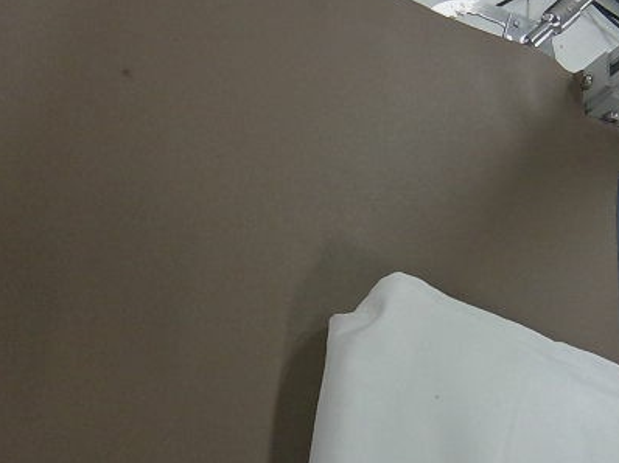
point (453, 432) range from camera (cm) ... 30.7
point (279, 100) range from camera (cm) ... 34.0
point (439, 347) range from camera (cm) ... 32.1
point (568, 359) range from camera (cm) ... 34.5
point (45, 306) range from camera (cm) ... 26.7
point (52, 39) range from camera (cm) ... 30.8
